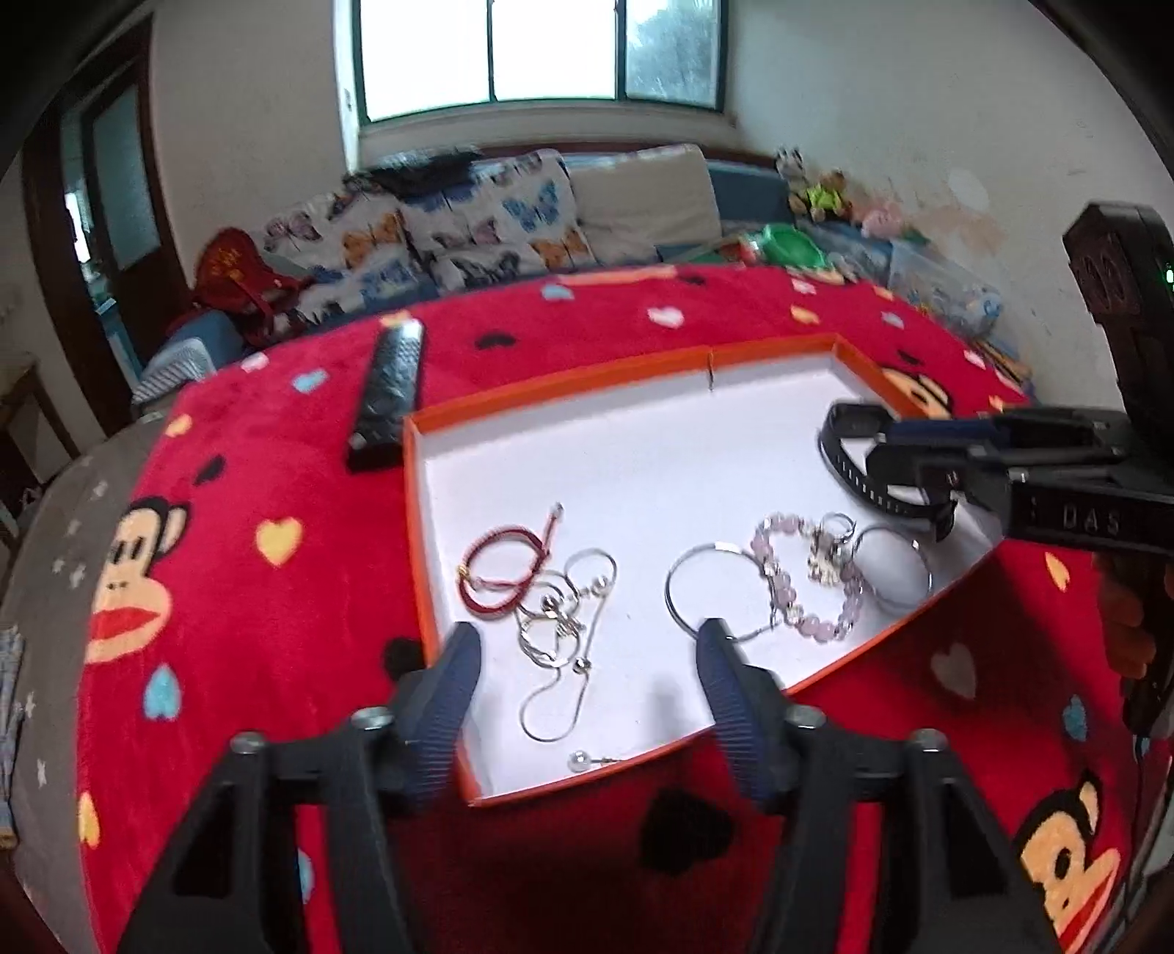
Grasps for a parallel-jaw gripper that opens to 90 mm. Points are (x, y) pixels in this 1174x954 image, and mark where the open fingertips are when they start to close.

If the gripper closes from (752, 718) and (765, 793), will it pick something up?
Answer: No

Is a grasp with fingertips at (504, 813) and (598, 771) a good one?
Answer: No

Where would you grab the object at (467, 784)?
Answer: [[578, 745], [586, 826]]

